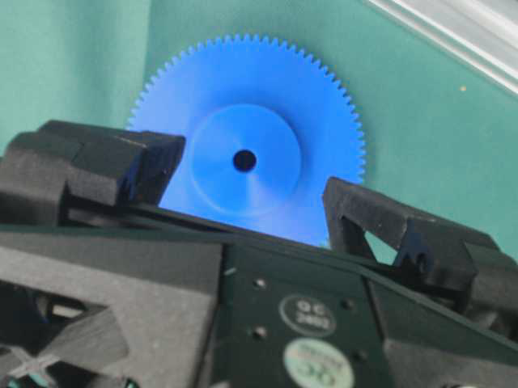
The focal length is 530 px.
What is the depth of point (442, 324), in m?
0.10
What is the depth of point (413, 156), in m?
0.24
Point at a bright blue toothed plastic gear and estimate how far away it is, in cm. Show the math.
Pixel: (252, 94)
Edge pixels: (137, 102), (362, 159)
Span in pixels = sqrt((362 - 137)**2 + (159 - 102)**2) = 232 px
Physical span ~ 10.2 cm
Distance from the camera = focal length * physical span / span in pixels = 530 * 10.2 / 232 = 23.3 cm
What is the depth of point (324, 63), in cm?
23.0
